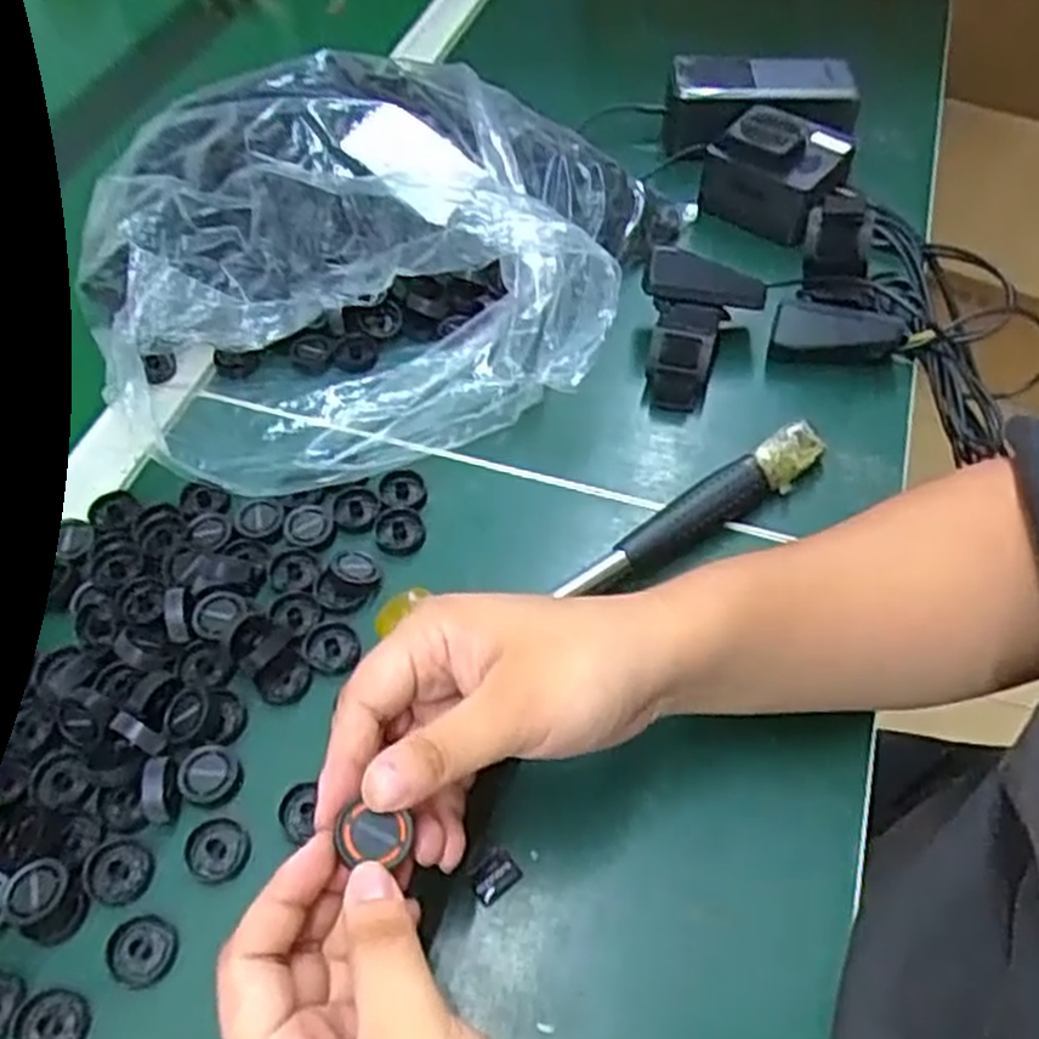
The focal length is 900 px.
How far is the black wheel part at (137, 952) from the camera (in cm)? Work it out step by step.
Opposite edges: (142, 916), (142, 989)
Physical size ≈ 2.8 cm
Size in the image = 989 - 916 = 73 px
Depth = focal length · physical size / size in the image = 900 · 2.8 / 73 = 34.5 cm
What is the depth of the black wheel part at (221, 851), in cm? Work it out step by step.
Opposite edges: (184, 851), (250, 851)
Physical size ≈ 2.8 cm
Size in the image = 250 - 184 = 66 px
Depth = focal length · physical size / size in the image = 900 · 2.8 / 66 = 38.2 cm
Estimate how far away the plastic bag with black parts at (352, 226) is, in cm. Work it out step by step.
Opposite edges: (75, 279), (621, 279)
Physical size ≈ 32.8 cm
Size in the image = 621 - 75 = 546 px
Depth = focal length · physical size / size in the image = 900 · 32.8 / 546 = 54.1 cm
